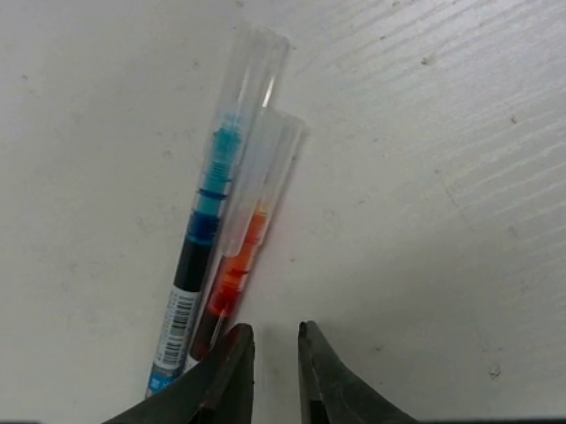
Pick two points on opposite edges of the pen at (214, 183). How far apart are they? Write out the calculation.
True span ≈ 12.7 cm
Endpoints: (146, 390), (266, 29)
Span in pixels = √((266 − 146)² + (390 − 29)²) = 380 px
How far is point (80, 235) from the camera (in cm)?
18.1
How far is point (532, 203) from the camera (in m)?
0.14
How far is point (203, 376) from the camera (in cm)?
10.0
